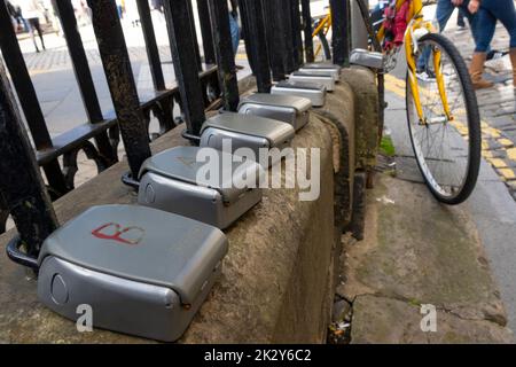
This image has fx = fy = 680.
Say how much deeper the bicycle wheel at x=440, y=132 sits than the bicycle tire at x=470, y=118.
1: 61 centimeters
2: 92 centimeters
1
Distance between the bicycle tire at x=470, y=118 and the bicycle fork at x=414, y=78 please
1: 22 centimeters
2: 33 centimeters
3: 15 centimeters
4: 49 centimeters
4
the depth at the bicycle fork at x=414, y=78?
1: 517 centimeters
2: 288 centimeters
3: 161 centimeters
2
